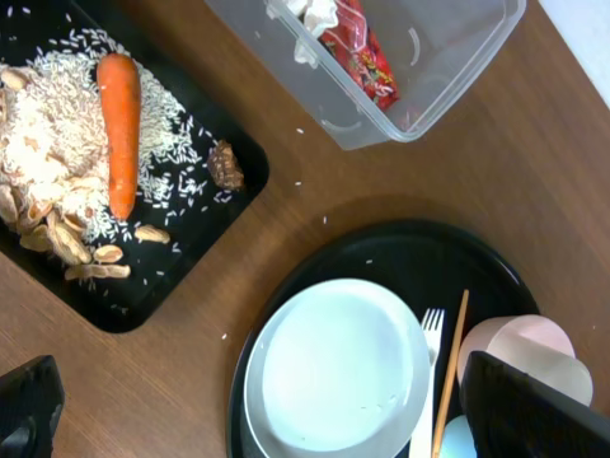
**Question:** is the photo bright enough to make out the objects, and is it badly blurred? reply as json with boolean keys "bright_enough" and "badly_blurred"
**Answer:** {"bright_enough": true, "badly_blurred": false}

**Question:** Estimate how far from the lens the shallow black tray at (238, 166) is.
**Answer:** 34.5cm

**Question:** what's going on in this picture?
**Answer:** it's a view looking down at a brown wooden table with a black tray of rice, peanuts and a carrot, a round black tray with a pale plate, a fork and cups, and a clear plastic bin with some wrappers in it.

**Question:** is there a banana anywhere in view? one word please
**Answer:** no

